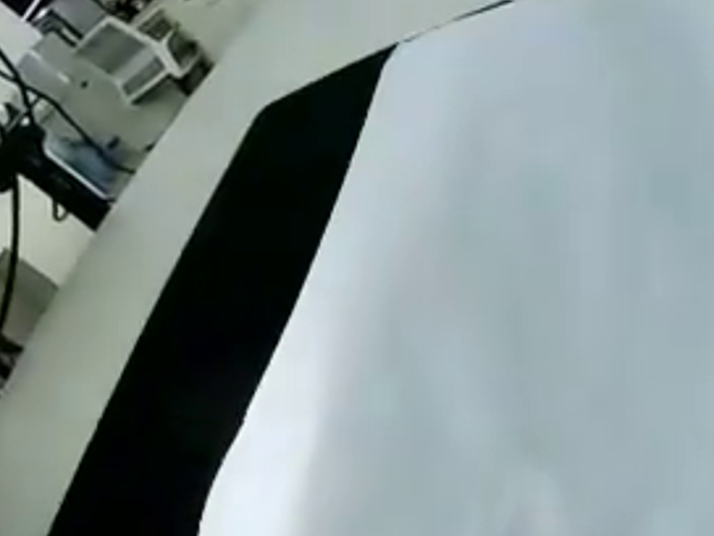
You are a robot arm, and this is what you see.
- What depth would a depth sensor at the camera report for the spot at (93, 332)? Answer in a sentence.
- The spot at (93, 332) sits 11.5 inches from the camera.
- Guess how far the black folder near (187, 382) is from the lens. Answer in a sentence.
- The scene depth at the black folder near (187, 382) is 7.9 inches.
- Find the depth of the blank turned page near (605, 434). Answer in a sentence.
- By my estimate, the blank turned page near (605, 434) is 3.9 inches from the camera.
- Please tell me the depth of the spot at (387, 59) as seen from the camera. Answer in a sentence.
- The picture puts the spot at (387, 59) at a depth of 11.6 inches.
